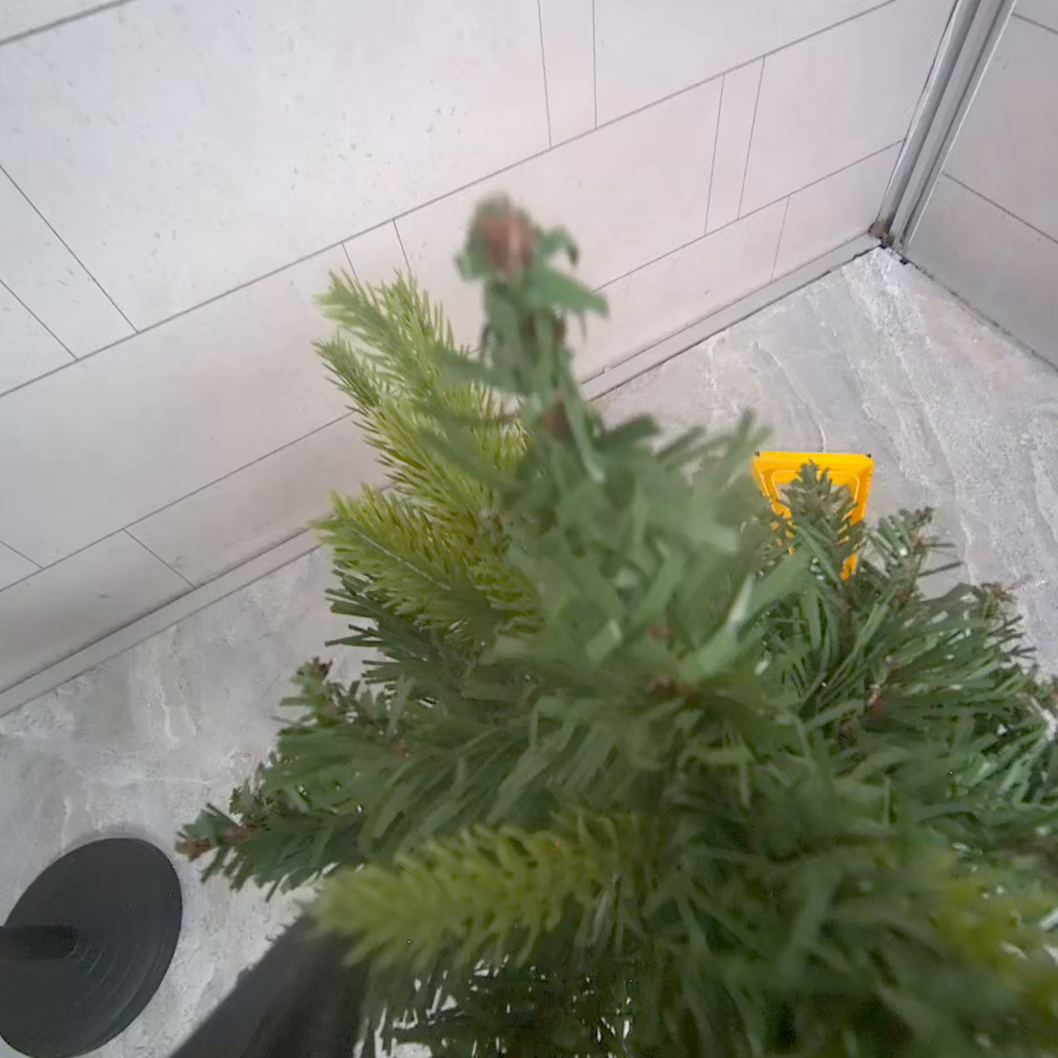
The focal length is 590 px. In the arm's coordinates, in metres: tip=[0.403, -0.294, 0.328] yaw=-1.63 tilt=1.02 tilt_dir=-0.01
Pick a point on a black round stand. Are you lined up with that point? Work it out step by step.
Black round stand: pixel (80, 949)
Where the gripper would land if lowered straight down: (604, 927)
Gap right in the image ~ -0.323 m
Gap up in the image ~ -0.012 m
Image right, in the arm's axes = (cos(yaw), sin(yaw)) = (cos(-1.63), sin(-1.63)) = (-0.059, -0.998)
Image up, in the arm's axes = (-sin(yaw), cos(yaw)) = (0.998, -0.059)
Move = gap right * image right + gap up * image up = -0.323 * (-0.059, -0.998) + (-0.012) * (0.998, -0.059) = (0.007, 0.323) m
Target = tip + move = (0.403, -0.294) + (0.007, 0.323) = (0.410, 0.029) m
Length of the move = sqrt(0.007**2 + 0.323**2) = 0.323 m
Lined up (within 0.02 m)? 0.323 >= 0.02, so no
